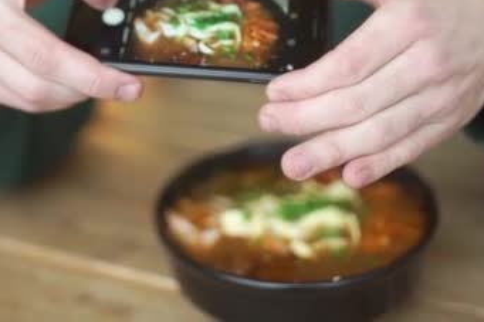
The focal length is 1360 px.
The camera is separated from the black smartphone located at (205, 29) by 0.73 m.
